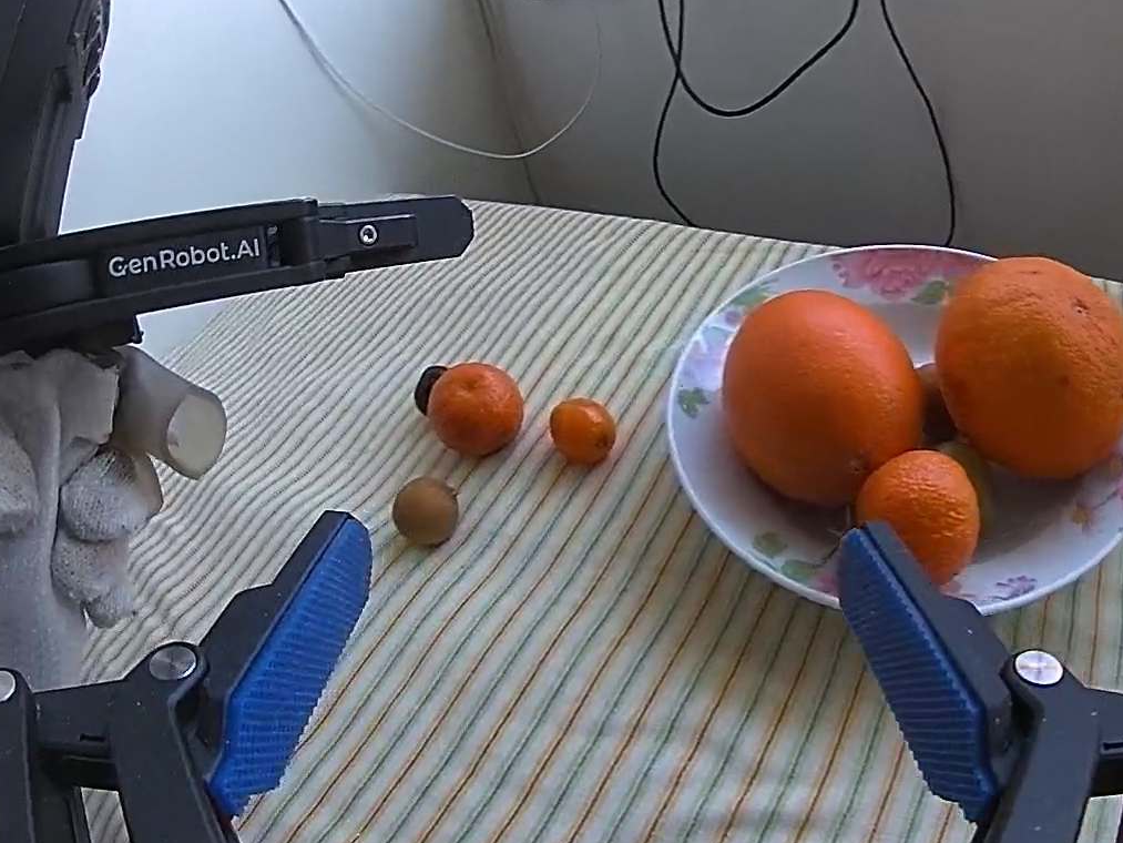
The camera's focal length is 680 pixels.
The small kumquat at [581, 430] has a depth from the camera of 26.0 centimetres.
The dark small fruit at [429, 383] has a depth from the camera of 30.0 centimetres.
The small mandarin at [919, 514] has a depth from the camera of 15.4 centimetres.
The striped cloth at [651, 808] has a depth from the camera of 15.3 centimetres.
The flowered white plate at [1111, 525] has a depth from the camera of 15.4 centimetres.
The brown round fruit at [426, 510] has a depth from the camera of 24.1 centimetres.
